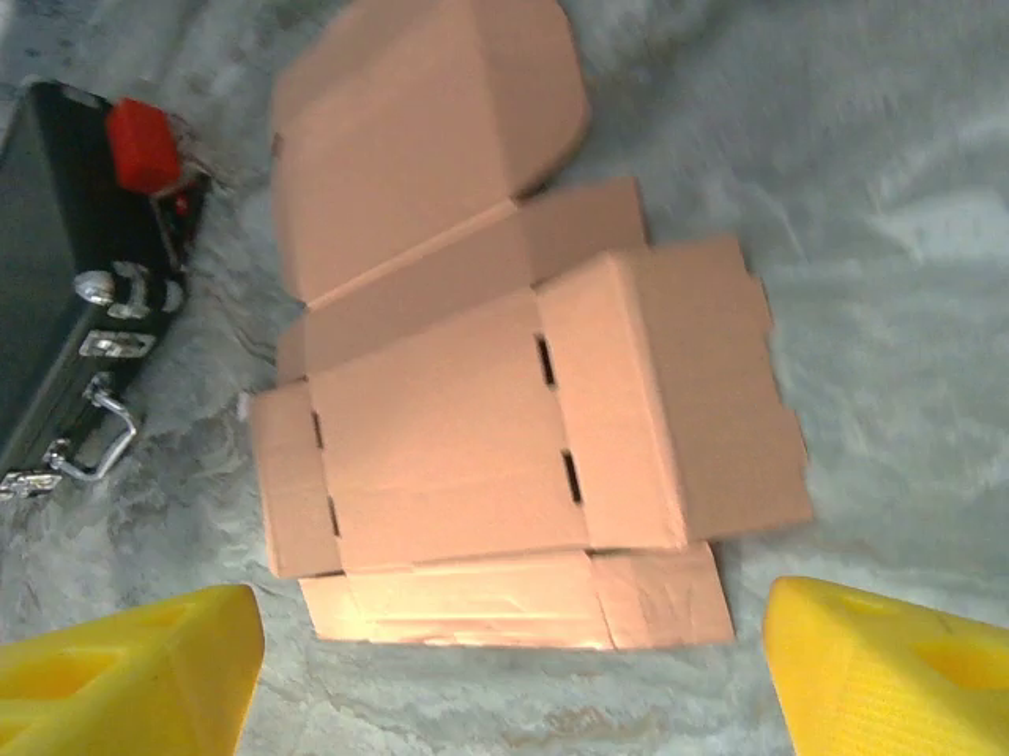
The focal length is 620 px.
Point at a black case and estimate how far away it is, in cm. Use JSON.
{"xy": [63, 315], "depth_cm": 39.5}
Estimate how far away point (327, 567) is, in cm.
31.9
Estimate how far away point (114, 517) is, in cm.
49.2
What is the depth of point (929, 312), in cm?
17.9
